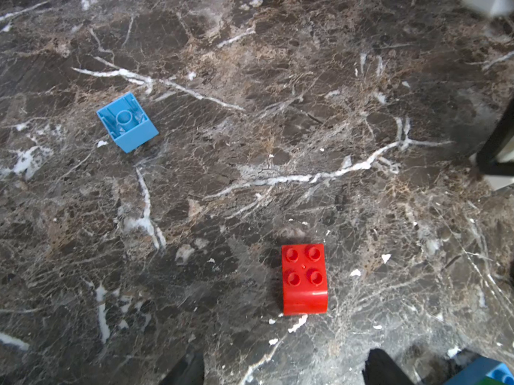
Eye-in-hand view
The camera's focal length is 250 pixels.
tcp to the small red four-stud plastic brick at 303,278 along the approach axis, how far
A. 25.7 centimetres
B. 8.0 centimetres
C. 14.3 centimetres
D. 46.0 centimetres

B. 8.0 centimetres

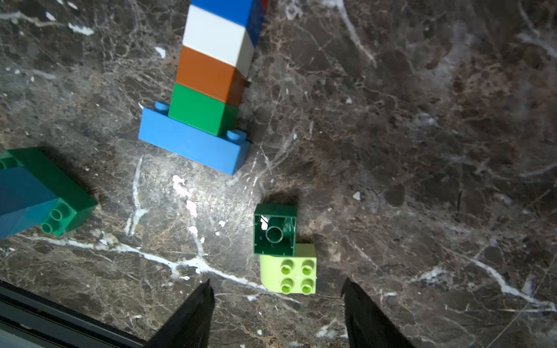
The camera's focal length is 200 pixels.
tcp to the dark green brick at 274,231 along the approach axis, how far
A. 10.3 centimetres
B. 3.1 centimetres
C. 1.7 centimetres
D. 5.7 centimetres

D. 5.7 centimetres

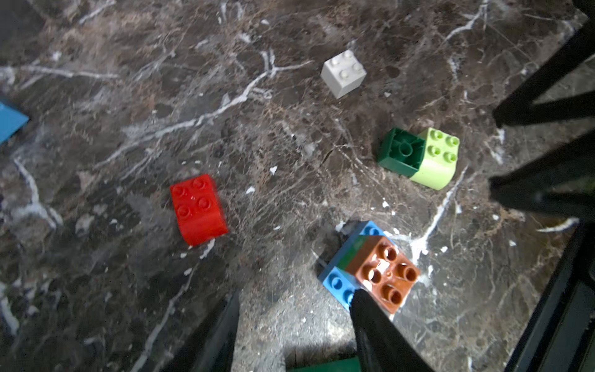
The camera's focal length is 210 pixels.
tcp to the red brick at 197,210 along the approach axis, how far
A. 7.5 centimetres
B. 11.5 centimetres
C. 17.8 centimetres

A. 7.5 centimetres

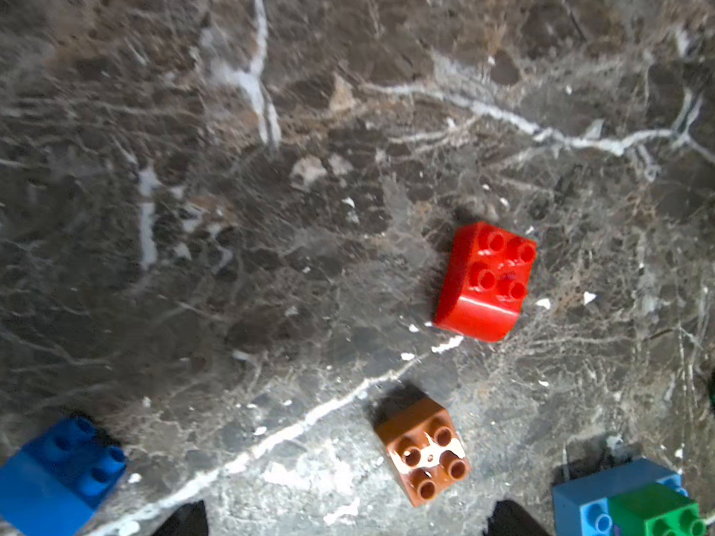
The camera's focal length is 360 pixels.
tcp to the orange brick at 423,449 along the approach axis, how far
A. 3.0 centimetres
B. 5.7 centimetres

B. 5.7 centimetres

